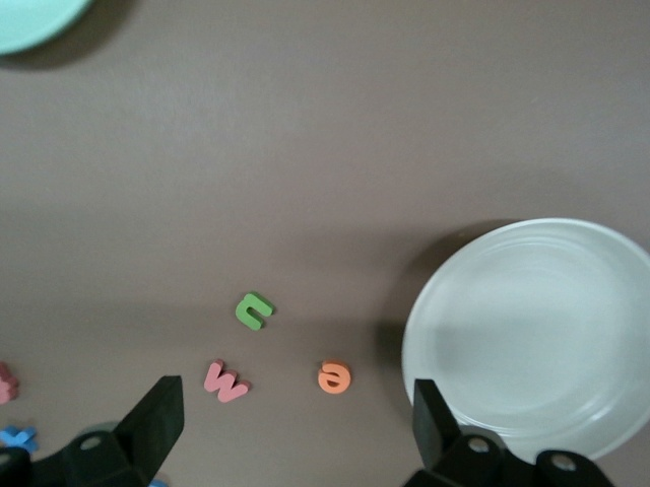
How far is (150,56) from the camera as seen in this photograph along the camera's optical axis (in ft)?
0.91

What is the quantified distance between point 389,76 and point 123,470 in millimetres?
269

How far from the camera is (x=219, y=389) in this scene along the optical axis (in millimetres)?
315

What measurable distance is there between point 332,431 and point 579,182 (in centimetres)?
27.4

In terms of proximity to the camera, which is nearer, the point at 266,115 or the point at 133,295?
the point at 266,115

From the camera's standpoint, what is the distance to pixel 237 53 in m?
0.28

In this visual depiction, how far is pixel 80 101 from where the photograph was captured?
0.28 m

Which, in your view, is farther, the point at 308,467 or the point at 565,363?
the point at 308,467

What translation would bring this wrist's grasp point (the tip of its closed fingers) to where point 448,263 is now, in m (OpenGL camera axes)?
(0.094, 0.047, -0.107)

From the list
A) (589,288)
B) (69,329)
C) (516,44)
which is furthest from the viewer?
(69,329)

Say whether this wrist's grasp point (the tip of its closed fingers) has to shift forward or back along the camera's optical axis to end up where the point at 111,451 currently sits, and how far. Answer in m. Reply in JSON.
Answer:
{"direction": "back", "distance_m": 0.064}

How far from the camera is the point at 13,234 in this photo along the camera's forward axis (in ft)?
0.99

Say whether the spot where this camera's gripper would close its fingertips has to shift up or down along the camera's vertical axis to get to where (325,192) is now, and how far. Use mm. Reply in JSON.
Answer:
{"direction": "up", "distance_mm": 99}

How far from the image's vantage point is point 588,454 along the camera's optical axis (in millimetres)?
301

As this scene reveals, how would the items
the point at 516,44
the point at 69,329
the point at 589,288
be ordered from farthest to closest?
the point at 69,329 → the point at 589,288 → the point at 516,44

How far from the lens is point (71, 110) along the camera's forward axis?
286 mm

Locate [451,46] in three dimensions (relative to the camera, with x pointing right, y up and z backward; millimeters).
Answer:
(86, 139, -272)

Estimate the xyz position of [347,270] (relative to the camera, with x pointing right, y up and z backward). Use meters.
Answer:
(0.015, -0.019, -0.301)

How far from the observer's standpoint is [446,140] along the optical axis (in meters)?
0.28

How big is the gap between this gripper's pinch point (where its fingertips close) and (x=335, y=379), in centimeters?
15.6

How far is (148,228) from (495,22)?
0.29 m

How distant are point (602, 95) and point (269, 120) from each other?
0.24m

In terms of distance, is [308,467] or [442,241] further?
[308,467]

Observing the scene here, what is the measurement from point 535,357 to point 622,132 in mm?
178

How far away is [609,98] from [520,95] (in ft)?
0.21

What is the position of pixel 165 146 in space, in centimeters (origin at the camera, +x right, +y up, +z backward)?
(-12.0, 7.3, -28.8)

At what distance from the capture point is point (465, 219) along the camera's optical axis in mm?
292
